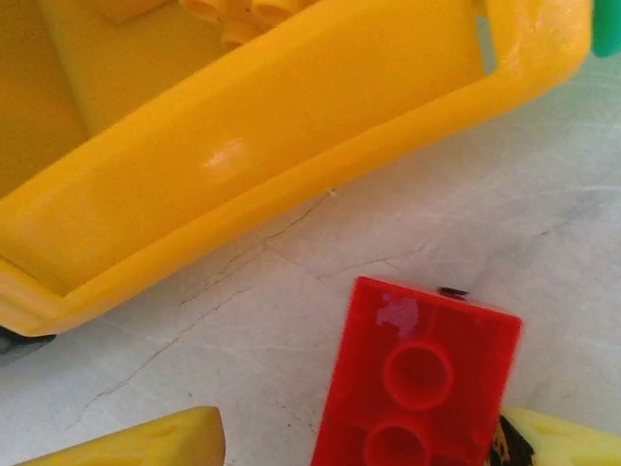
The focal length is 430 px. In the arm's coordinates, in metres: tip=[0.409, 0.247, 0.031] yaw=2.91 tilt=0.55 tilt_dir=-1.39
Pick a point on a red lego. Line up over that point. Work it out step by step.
Red lego: pixel (414, 407)
Spot straight below the gripper: (354, 429)
Gap right in the image ≈ 0.013 m
Gap up in the image ≈ 0.008 m
Image right, in the arm's axes = (cos(yaw), sin(yaw)) = (cos(2.91), sin(2.91)) = (-0.973, 0.230)
Image up, in the arm's axes = (-sin(yaw), cos(yaw)) = (-0.230, -0.973)
Move = gap right · image right + gap up · image up = 0.013 · (-0.973, 0.230) + 0.008 · (-0.230, -0.973) = (-0.014, -0.005) m
Target = tip + move = (0.409, 0.247) + (-0.014, -0.005) = (0.395, 0.242) m
Distance to move = √((-0.014)² + (-0.005)²) = 0.015 m
Lined up before the move (within 0.02 m)? 0.015 < 0.02, so yes
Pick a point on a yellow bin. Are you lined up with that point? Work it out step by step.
Yellow bin: pixel (275, 144)
Spot straight below the gripper: (354, 429)
Gap right in the image ≈ -0.007 m
Gap up in the image ≈ 0.054 m
Image right, in the arm's axes = (cos(yaw), sin(yaw)) = (cos(2.91), sin(2.91)) = (-0.973, 0.230)
Image up, in the arm's axes = (-sin(yaw), cos(yaw)) = (-0.230, -0.973)
Move = gap right · image right + gap up · image up = -0.007 · (-0.973, 0.230) + 0.054 · (-0.230, -0.973) = (-0.006, -0.054) m
Target = tip + move = (0.409, 0.247) + (-0.006, -0.054) = (0.403, 0.193) m
Distance to move = √((-0.006)² + (-0.054)²) = 0.054 m
Lined up (within 0.02 m)? 0.054 ≥ 0.02, so no
